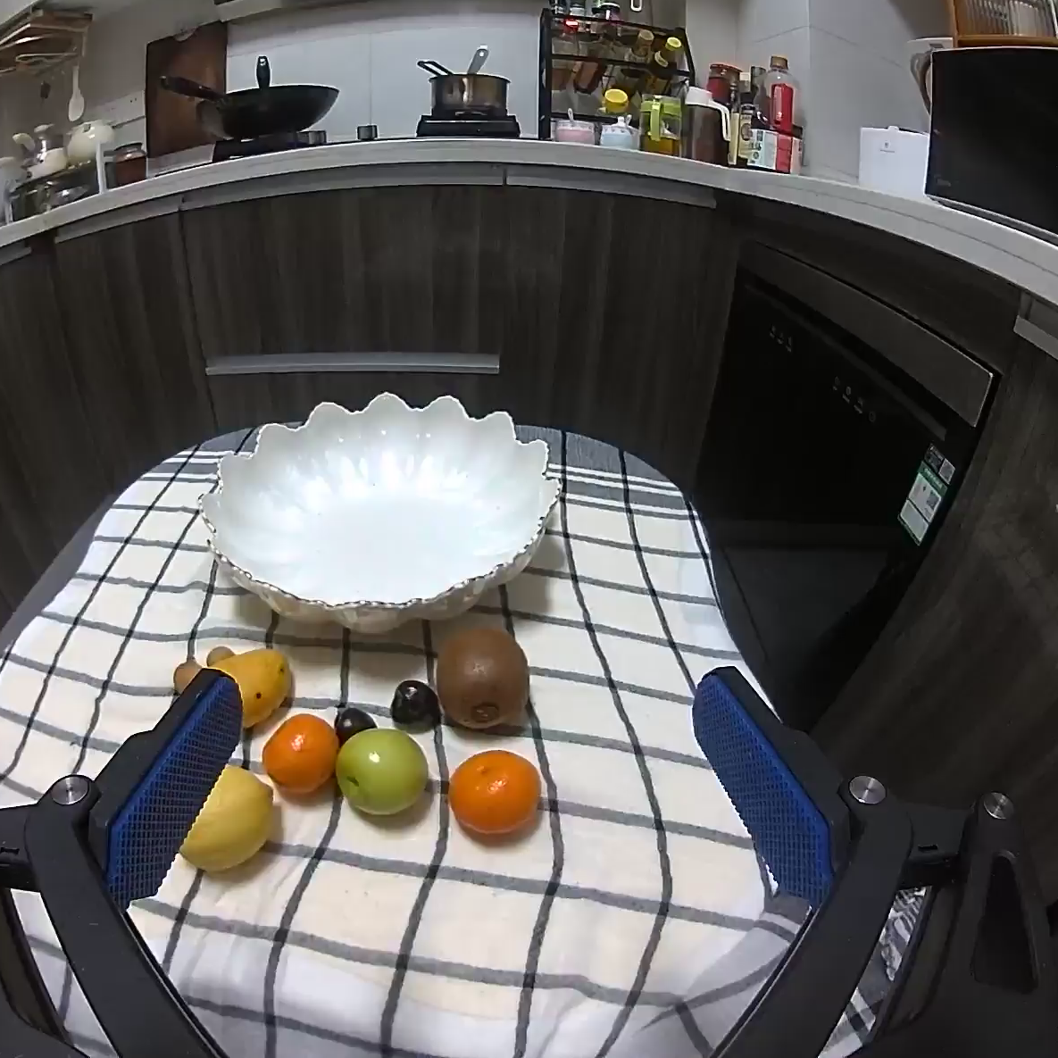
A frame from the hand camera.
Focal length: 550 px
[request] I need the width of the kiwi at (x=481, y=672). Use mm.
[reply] About 54 mm across.
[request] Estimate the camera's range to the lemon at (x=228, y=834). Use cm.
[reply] The lemon at (x=228, y=834) sits about 21.4 cm away.
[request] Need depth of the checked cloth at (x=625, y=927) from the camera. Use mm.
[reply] I'd estimate 211 mm.
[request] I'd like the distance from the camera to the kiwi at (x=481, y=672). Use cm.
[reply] Approximately 30.2 cm.
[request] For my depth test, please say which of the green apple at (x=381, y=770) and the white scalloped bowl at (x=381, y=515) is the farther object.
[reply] It would be the white scalloped bowl.
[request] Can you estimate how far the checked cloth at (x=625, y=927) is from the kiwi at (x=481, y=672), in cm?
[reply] I'd say 16.5 cm.
